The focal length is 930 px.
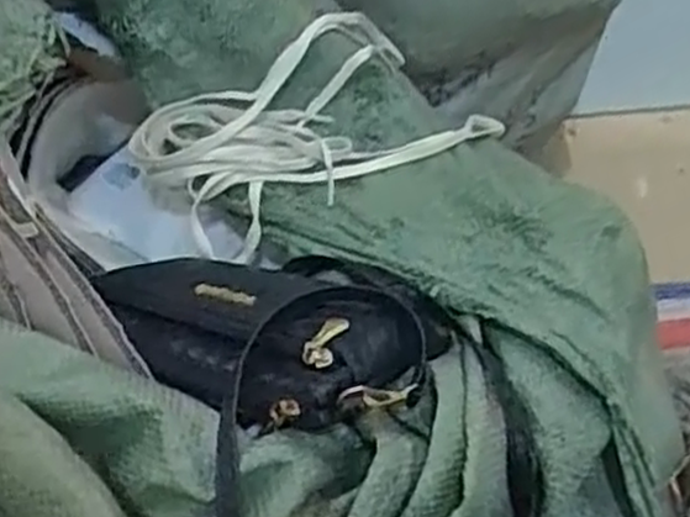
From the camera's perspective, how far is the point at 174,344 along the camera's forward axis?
1.624ft

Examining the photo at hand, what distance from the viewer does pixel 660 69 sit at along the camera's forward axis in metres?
1.465

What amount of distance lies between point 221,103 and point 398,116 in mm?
119

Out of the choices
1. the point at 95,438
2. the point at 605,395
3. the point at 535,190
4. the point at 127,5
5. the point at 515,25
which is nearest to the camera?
the point at 95,438

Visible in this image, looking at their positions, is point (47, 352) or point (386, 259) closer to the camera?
point (47, 352)

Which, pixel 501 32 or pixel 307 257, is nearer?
pixel 307 257

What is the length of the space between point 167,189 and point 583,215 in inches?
10.75

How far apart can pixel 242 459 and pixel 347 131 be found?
27.9 cm

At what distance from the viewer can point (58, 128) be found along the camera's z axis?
71.4 centimetres

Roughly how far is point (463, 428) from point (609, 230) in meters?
0.201

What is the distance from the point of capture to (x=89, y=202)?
68.2 centimetres

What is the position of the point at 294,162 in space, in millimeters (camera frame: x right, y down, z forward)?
(-34, -63, 615)

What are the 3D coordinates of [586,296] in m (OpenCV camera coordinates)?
(0.132, 0.021, 0.528)

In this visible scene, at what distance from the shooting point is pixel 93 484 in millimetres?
423

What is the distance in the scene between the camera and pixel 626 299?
0.565m

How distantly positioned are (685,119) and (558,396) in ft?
3.274

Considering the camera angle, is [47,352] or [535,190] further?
[535,190]

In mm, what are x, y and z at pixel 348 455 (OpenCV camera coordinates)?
(2, 96, 453)

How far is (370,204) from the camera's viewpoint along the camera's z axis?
0.606m

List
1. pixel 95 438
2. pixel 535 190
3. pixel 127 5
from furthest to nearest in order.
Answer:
1. pixel 535 190
2. pixel 127 5
3. pixel 95 438

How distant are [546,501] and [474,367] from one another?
7.9 cm

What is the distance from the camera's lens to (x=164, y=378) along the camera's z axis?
48.1 centimetres

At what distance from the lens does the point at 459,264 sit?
0.542 m
